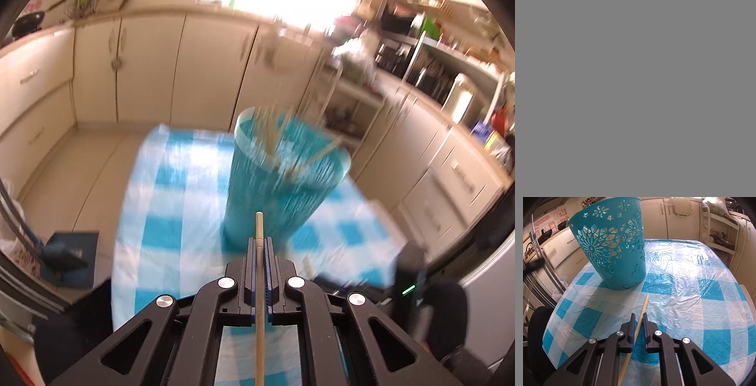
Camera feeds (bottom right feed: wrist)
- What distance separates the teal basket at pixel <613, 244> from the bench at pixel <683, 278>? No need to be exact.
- 144 millimeters
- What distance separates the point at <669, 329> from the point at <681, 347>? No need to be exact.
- 49 millimeters
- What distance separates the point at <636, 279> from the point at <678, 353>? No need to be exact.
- 140 millimeters
